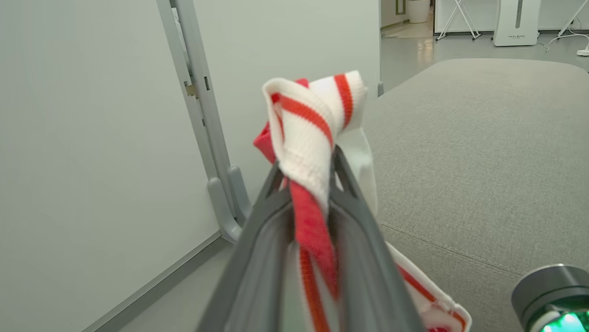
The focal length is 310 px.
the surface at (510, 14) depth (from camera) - 91 inches
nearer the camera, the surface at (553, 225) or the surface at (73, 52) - the surface at (553, 225)
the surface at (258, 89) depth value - 33 inches
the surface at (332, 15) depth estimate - 40 inches
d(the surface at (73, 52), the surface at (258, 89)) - 17 inches
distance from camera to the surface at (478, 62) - 38 inches
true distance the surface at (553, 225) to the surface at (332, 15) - 36 inches
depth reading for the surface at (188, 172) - 29 inches
